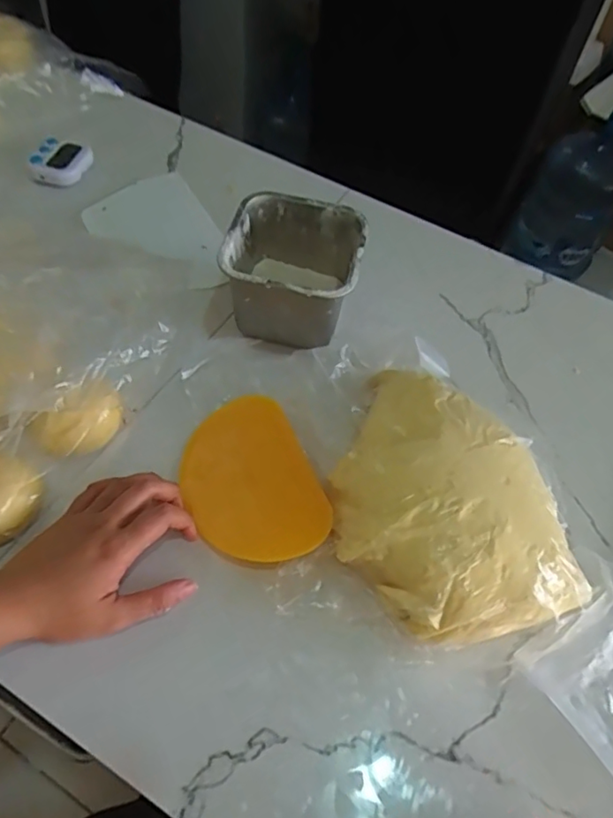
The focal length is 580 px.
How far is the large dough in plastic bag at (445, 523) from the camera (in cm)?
43.5
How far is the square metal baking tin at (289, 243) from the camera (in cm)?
53.1
